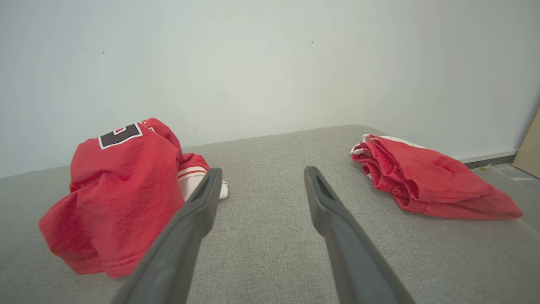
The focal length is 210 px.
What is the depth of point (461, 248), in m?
0.21
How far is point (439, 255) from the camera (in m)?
0.21
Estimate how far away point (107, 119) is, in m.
0.62
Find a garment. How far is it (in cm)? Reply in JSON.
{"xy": [102, 225], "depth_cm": 19.8}
